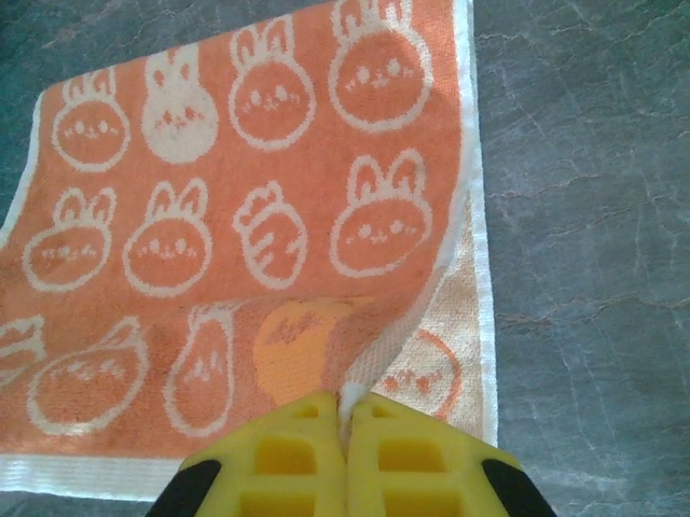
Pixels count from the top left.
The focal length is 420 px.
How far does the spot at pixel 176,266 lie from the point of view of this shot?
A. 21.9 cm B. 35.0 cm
A. 21.9 cm
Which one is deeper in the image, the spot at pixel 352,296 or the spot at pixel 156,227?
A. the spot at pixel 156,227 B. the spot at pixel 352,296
A. the spot at pixel 156,227
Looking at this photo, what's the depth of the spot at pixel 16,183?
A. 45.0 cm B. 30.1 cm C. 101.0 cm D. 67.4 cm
B. 30.1 cm
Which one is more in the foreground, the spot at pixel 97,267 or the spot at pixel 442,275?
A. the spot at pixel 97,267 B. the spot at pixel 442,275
B. the spot at pixel 442,275
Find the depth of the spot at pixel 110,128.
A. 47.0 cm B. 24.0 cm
B. 24.0 cm
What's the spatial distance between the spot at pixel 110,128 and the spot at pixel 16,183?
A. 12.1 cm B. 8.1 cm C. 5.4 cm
A. 12.1 cm
